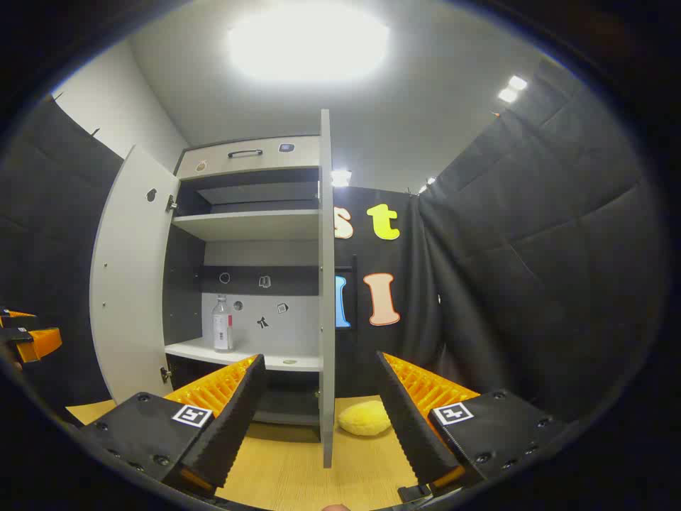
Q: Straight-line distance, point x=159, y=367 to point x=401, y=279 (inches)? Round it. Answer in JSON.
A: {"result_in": 46}
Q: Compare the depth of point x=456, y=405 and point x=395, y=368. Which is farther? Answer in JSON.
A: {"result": "point x=395, y=368"}
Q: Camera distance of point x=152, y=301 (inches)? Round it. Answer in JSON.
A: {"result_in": 19}
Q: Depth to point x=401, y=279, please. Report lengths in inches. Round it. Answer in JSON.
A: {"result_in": 47}
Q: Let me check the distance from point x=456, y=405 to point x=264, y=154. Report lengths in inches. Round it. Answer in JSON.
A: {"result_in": 33}
